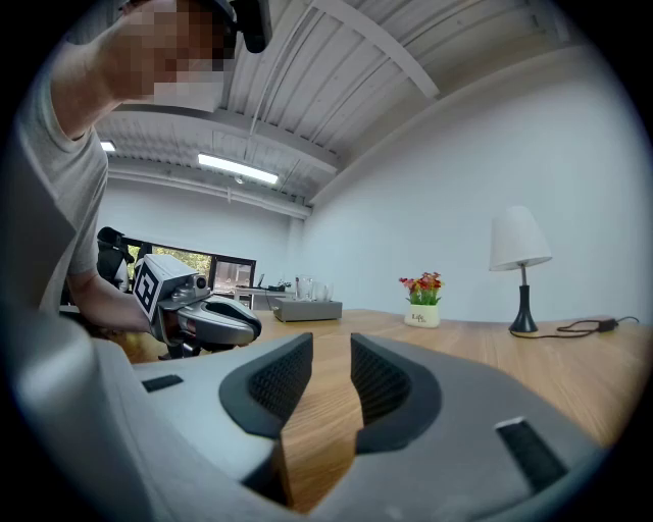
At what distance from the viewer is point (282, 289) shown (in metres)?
2.546

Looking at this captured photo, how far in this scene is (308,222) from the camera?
3335 millimetres

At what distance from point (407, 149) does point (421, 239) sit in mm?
1028

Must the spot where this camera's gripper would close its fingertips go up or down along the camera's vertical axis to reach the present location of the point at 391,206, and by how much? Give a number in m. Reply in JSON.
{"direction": "up", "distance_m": 0.601}

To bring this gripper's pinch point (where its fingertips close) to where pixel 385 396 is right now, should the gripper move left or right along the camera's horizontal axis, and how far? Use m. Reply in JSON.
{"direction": "right", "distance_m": 0.037}

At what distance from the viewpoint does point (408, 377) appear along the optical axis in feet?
0.161

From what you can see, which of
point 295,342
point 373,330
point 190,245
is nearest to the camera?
point 295,342

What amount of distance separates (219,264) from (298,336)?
3890 millimetres

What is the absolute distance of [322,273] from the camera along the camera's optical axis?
248.9 cm

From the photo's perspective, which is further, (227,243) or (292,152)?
(227,243)

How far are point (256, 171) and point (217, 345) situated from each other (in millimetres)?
2488

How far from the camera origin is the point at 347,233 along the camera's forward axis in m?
2.096

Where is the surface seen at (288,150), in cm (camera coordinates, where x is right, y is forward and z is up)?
(-58.1, 198.5, 161.8)

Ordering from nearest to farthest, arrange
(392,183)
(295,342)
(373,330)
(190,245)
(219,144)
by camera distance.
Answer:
(295,342) < (373,330) < (392,183) < (219,144) < (190,245)

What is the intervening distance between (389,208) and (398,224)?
9.29 inches

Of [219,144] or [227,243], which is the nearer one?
[219,144]

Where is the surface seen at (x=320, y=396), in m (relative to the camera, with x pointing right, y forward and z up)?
(-0.007, 0.140, -0.156)

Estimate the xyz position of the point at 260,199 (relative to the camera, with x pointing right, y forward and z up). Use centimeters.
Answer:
(-139.2, 295.8, 124.1)

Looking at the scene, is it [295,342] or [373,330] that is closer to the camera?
[295,342]

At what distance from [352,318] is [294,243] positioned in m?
3.138

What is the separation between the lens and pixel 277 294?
2.387 metres

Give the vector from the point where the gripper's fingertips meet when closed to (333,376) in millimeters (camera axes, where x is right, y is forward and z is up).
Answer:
(15, 76, -112)

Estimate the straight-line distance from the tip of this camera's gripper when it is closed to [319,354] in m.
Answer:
0.195

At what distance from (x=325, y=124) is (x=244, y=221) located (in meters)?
2.701

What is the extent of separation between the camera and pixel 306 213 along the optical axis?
344.7cm

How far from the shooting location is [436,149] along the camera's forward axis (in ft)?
3.479

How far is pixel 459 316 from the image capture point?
33.07 inches
